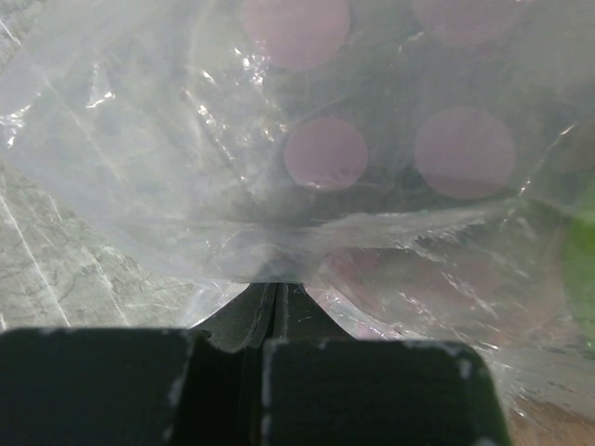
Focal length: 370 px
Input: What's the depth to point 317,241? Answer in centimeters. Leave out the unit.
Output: 14.1
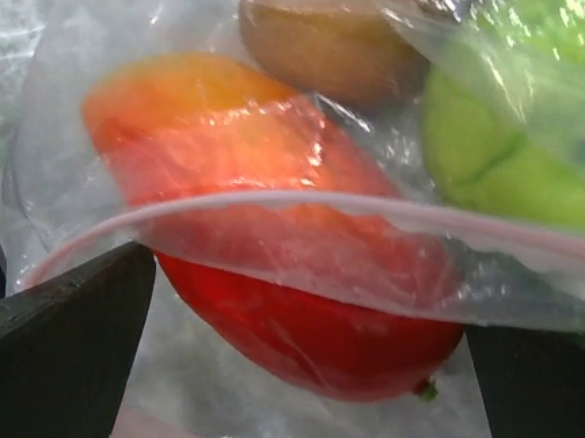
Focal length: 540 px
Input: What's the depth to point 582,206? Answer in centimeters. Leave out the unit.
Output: 11.6
